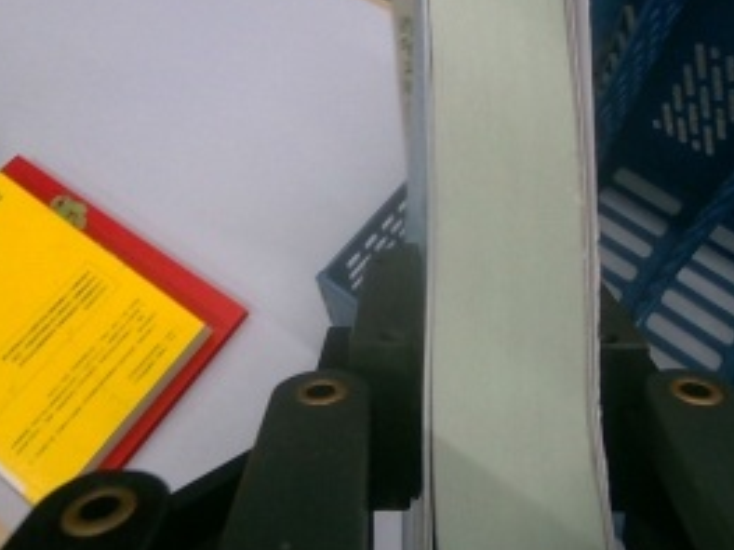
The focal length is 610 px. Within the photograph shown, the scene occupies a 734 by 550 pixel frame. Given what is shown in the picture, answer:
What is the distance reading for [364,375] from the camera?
0.081m

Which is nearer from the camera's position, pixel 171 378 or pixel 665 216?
pixel 171 378

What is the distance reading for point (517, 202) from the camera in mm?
75

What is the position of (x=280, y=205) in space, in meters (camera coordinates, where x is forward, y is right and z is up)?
(0.489, -0.068, 0.056)

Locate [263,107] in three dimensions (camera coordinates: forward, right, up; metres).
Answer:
(0.530, -0.088, 0.146)

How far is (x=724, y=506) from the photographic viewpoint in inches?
2.09

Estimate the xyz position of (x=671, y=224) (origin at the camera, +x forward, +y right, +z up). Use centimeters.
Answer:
(45.7, 24.0, 4.0)

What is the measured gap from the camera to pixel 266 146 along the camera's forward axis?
513 mm

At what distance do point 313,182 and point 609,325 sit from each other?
0.428m

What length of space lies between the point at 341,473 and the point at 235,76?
53.6 cm

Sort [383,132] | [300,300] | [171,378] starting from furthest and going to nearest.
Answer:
[383,132]
[300,300]
[171,378]

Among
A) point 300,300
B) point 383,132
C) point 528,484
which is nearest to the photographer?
point 528,484

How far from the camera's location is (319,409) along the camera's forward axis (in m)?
0.071

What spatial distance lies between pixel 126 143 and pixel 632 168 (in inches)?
16.65

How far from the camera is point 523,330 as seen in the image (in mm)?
72

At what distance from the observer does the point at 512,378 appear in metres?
0.072

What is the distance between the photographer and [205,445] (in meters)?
0.419

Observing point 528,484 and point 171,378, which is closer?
point 528,484

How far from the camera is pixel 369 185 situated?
492 mm

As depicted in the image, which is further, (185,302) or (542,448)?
(185,302)

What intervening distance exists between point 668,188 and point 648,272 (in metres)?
0.078

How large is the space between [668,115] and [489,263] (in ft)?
1.362

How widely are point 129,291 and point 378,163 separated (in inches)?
8.38
